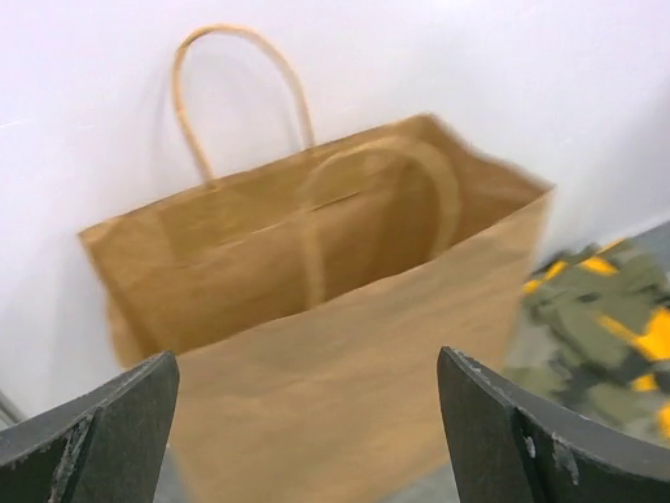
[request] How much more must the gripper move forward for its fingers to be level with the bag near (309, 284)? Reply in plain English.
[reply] Counting only the direction the gripper points, the bag near (309, 284) is ahead of the jaw tips by 205 mm.
